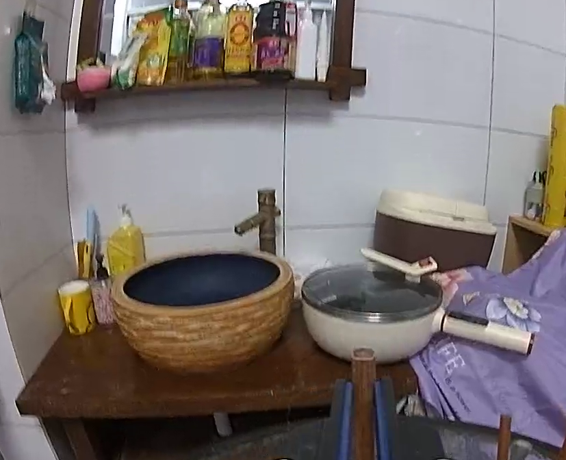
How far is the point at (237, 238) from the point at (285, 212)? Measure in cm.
14.3 cm.
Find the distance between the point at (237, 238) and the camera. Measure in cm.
112.3 cm.
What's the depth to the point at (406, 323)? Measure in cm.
70.9 cm.
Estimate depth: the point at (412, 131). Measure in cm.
110.7 cm.
